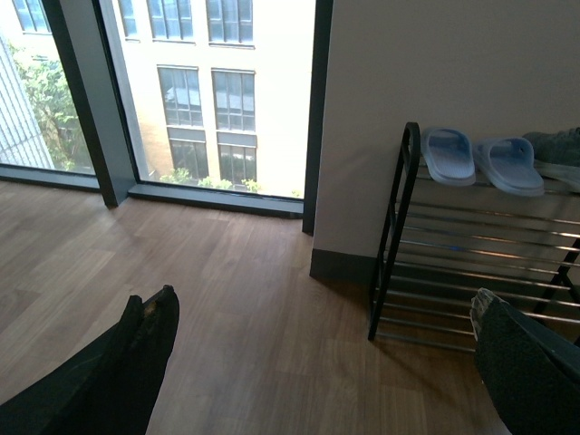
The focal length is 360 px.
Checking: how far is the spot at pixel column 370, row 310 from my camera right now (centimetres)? 98.2 cm
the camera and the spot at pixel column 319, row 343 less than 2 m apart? Yes
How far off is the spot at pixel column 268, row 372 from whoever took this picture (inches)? 33.1 in
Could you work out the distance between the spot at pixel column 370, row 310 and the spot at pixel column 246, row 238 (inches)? 19.4 in
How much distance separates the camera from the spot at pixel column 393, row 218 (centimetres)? 79.7 cm
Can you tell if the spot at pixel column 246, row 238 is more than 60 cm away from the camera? Yes
